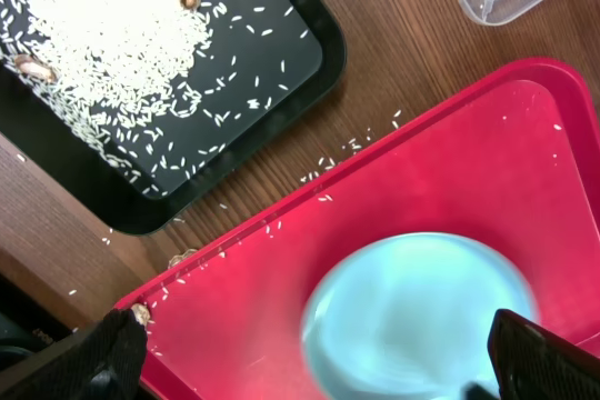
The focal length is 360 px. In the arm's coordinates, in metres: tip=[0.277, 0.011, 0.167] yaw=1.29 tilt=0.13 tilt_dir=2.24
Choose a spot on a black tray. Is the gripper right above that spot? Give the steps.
Black tray: pixel (135, 212)
Going straight down, the gripper lands at: (297, 163)
Offset right in the picture ≈ -0.112 m
Offset up in the picture ≈ -0.029 m
Picture right, in the arm's axes = (cos(yaw), sin(yaw)) = (cos(1.29), sin(1.29)) = (0.277, 0.961)
Picture up, in the arm's axes = (-sin(yaw), cos(yaw)) = (-0.961, 0.277)
Move = offset right × picture right + offset up × picture up = -0.112 × (0.277, 0.961) + (-0.029) × (-0.961, 0.277) = (-0.003, -0.116) m
New position = tip + move = (0.277, 0.011) + (-0.003, -0.116) = (0.274, -0.105) m
Distance to move = √((-0.003)² + (-0.116)²) = 0.116 m
Lined up (within 0.02 m)? 0.116 ≥ 0.02, so no
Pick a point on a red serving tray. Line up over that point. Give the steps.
Red serving tray: pixel (490, 177)
Going straight down, the gripper lands at: (297, 163)
Offset right in the picture ≈ 0.148 m
Offset up in the picture ≈ -0.011 m
Picture right, in the arm's axes = (cos(yaw), sin(yaw)) = (cos(1.29), sin(1.29)) = (0.277, 0.961)
Picture up, in the arm's axes = (-sin(yaw), cos(yaw)) = (-0.961, 0.277)
Move = offset right × picture right + offset up × picture up = 0.148 × (0.277, 0.961) + (-0.011) × (-0.961, 0.277) = (0.052, 0.139) m
New position = tip + move = (0.277, 0.011) + (0.052, 0.139) = (0.329, 0.150) m
Distance to move = √(0.052² + 0.139²) = 0.148 m
Already lined up (within 0.02 m)? 0.148 ≥ 0.02, so no
